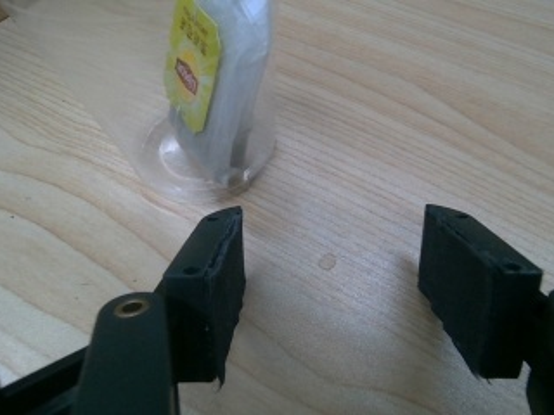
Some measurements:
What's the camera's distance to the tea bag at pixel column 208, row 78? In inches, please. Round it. Approximately 4 inches.
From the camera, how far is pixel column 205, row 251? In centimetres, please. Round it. Roughly 7 centimetres from the viewpoint.
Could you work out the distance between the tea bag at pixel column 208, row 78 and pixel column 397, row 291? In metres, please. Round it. About 0.08 metres, straight-line.
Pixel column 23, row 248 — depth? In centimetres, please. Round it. I'd estimate 12 centimetres.
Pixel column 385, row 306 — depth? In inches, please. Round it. Somewhere near 4 inches.
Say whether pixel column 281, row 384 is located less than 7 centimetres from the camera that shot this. No.
